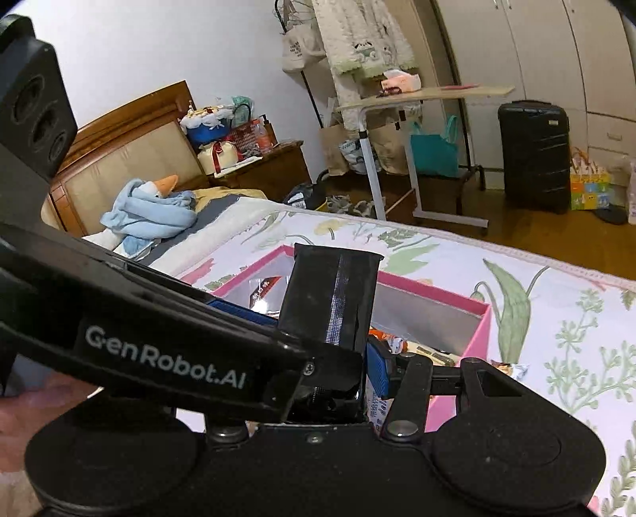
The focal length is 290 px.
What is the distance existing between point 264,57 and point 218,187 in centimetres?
96.7

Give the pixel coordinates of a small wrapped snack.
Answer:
[513,370]

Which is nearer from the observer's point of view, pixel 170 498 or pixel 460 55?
pixel 170 498

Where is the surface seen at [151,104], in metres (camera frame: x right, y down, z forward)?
(-0.806, -0.854, 1.124)

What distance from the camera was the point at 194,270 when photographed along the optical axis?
0.71 meters

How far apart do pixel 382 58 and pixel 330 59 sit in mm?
276

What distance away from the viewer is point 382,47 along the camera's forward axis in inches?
45.35

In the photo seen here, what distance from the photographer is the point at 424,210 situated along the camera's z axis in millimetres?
1334

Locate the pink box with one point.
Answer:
[477, 330]

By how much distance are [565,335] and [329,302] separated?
11.85 inches

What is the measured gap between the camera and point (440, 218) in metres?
1.28

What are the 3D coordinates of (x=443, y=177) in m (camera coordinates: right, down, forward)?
(0.667, -0.512, 1.363)

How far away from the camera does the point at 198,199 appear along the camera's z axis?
1.20m

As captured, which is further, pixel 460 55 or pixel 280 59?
pixel 280 59

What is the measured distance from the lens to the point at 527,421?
0.05 meters

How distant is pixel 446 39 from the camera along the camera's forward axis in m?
1.05

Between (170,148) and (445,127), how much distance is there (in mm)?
1442

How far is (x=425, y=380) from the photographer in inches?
3.09

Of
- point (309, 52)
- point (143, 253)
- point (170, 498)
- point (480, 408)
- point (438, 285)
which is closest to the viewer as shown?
point (170, 498)
